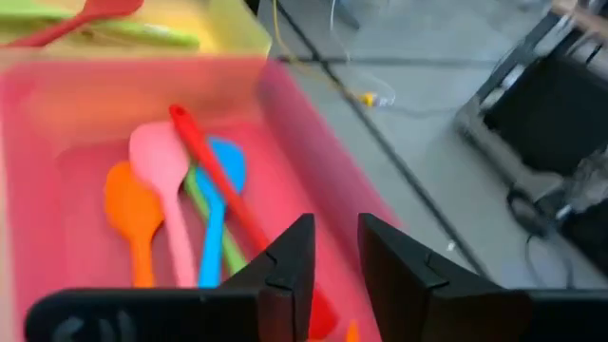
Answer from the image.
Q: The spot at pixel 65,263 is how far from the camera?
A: About 18 cm
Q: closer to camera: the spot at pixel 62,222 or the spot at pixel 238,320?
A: The spot at pixel 238,320
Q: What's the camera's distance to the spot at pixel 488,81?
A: About 204 cm
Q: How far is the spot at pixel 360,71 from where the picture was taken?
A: About 216 cm
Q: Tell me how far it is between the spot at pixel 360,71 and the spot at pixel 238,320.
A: About 228 cm
